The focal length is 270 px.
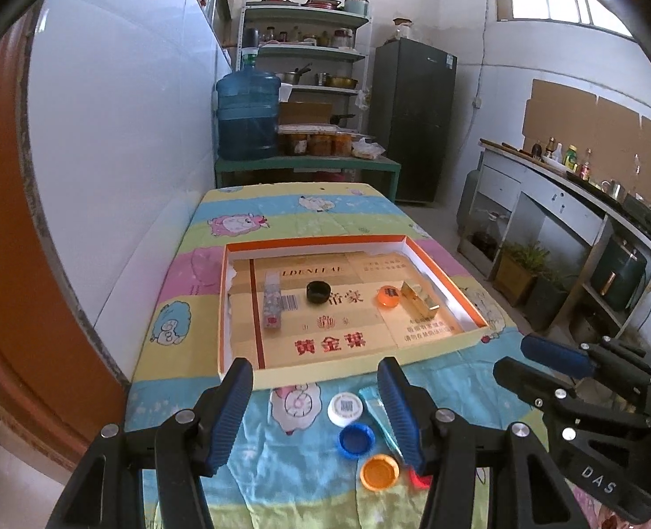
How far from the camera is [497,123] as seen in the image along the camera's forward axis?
1606 millimetres

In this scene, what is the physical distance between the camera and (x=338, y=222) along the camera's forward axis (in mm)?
551

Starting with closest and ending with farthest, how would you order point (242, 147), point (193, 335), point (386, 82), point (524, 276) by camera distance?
point (193, 335) < point (242, 147) < point (524, 276) < point (386, 82)

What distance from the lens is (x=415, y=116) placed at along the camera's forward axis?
1871 millimetres

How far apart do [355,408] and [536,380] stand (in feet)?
0.498

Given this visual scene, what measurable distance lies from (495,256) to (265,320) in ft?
4.767

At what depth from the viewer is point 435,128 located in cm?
196.4

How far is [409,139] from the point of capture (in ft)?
6.526

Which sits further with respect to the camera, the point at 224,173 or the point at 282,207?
the point at 224,173

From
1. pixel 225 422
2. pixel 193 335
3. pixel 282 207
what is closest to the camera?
pixel 225 422

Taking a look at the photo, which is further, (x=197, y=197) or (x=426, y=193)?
(x=426, y=193)

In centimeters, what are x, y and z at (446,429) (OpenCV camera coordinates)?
(3.7, 4.8, 6.4)

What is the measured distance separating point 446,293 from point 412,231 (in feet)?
0.763

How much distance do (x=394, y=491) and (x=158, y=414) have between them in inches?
8.53

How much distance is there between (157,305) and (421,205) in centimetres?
241.9

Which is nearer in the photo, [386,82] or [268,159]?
[268,159]

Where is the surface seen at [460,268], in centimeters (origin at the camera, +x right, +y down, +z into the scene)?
(24.5, 0.3, 44.9)

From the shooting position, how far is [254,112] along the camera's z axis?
3.132 feet

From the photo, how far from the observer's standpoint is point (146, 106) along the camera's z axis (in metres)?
0.273

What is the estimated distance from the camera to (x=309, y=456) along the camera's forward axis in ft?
0.580

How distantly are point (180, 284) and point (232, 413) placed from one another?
31.7 cm

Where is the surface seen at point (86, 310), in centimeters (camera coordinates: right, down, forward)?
(-20.0, 3.2, 15.8)

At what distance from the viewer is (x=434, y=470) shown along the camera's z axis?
54mm
